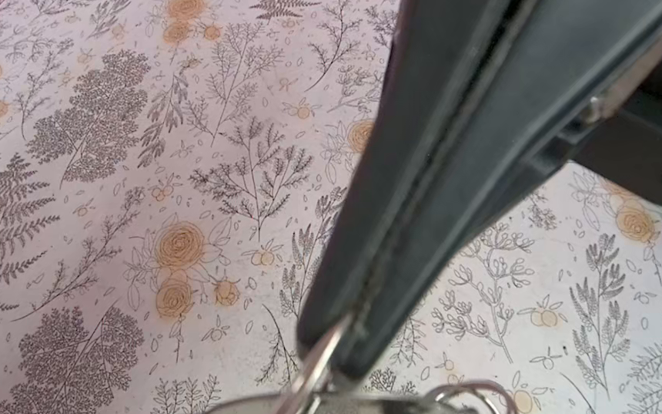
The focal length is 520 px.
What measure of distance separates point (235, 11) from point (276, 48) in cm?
7.6

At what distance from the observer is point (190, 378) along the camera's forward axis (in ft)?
1.173

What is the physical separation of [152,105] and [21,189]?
0.132 metres

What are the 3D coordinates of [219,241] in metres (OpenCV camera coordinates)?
(-0.089, 0.024, 0.408)

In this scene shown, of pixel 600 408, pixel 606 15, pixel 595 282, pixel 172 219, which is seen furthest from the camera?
pixel 172 219

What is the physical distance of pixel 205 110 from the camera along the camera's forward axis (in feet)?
1.564

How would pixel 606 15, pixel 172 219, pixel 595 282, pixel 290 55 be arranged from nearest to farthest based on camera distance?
1. pixel 606 15
2. pixel 595 282
3. pixel 172 219
4. pixel 290 55

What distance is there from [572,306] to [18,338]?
1.302 ft

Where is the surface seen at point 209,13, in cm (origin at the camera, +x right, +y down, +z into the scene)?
(-13.5, -19.9, 54.4)

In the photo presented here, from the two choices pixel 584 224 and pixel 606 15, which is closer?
pixel 606 15

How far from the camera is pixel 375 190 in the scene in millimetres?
66

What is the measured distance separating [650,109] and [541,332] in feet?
0.948

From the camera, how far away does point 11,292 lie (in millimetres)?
391

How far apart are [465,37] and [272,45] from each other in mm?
475

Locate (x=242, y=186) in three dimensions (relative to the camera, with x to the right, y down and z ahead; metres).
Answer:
(-0.077, -0.017, 0.434)

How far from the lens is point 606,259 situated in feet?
1.296

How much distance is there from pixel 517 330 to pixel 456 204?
0.334 m

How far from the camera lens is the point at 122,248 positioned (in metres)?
0.408

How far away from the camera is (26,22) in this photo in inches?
21.54

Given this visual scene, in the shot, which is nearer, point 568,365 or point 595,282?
point 568,365

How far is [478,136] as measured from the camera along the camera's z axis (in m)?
0.065

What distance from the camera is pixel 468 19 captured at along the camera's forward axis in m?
0.067
